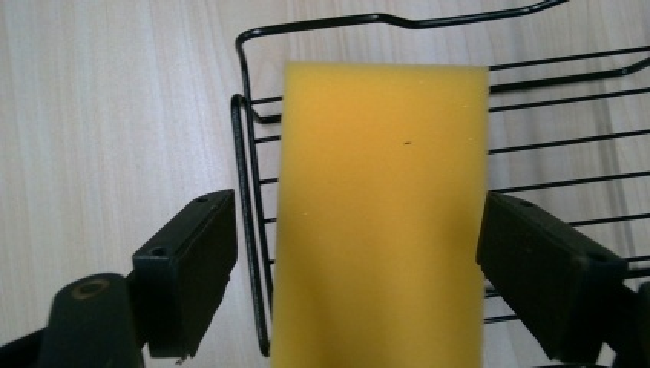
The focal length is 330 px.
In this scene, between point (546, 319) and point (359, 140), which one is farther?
point (359, 140)

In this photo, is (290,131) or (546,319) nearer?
(546,319)

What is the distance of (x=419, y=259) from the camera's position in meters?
0.110

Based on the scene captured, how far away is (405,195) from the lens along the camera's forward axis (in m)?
0.110

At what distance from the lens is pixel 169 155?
7.17 inches

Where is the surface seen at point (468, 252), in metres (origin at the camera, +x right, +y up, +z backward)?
(0.046, -0.022, -0.106)

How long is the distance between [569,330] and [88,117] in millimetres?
226

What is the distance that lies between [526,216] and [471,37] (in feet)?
0.453

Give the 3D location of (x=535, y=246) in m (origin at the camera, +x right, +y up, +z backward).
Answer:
(0.046, -0.014, -0.072)

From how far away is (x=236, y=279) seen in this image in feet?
0.584

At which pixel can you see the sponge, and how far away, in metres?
(384, 200), 0.111 metres

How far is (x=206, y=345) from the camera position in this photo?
17.7 centimetres

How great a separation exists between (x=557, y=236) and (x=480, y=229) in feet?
0.101

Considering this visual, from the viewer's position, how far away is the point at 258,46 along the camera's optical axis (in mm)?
183

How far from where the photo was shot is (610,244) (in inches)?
6.77

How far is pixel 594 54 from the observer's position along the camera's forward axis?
17.0 centimetres

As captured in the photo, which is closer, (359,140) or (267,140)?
(359,140)

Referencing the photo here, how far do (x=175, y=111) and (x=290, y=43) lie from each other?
2.89 inches
